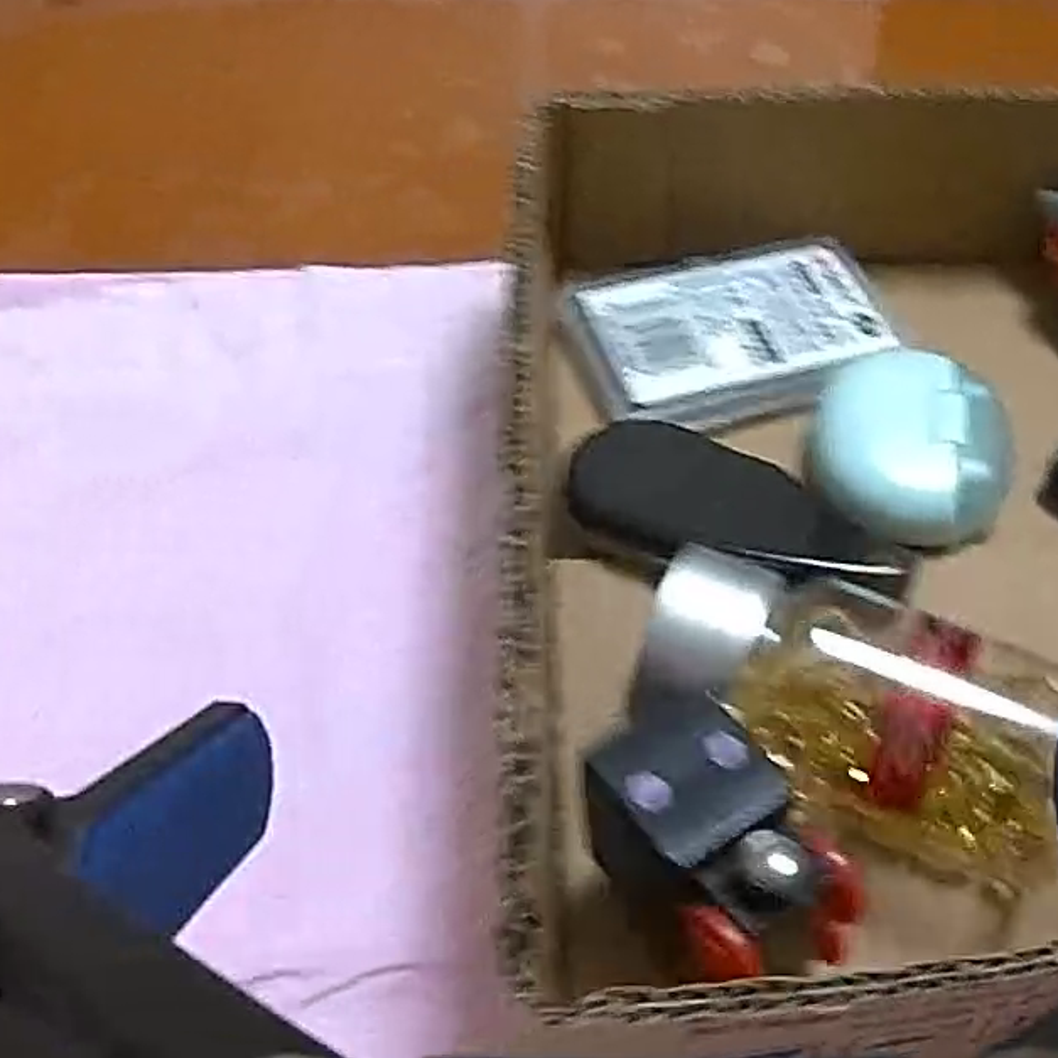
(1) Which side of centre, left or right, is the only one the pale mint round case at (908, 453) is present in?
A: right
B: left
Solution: A: right
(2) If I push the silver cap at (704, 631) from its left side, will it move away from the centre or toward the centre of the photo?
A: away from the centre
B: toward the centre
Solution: A: away from the centre
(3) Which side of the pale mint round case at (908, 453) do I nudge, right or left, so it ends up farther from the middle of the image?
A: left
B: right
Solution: A: left
